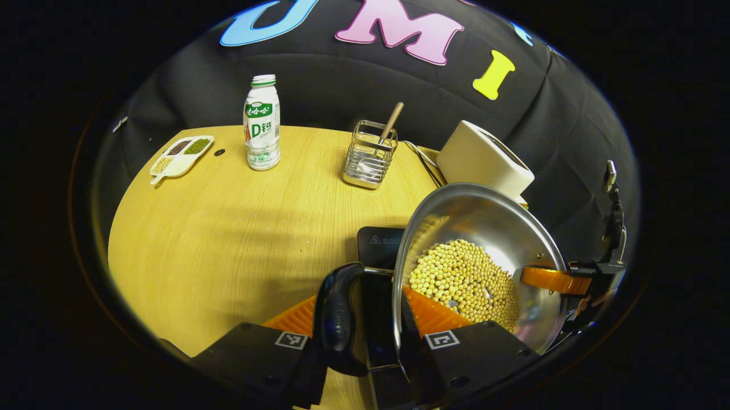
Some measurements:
Which sits in front relative to the camera, the pot at pixel (485,228) or the surface at (370,171)?
the pot at pixel (485,228)
Can you measure the surface at (267,329) to the pot at pixel (485,228)?
approx. 27.6 cm
Estimate the true distance between the surface at (242,232) and the surface at (420,156).
approx. 46.4 cm
How far back from the lens is the surface at (267,329)?
approx. 6.1 cm
Please identify which of the surface at (242,232) and the surface at (240,276) is nearest the camera.
the surface at (240,276)
How far away does the surface at (427,306) sit from the point where this was shot?
approx. 9.7 cm
Please tell me whether the surface at (420,156) or the surface at (467,205) is farther from the camera.
the surface at (420,156)
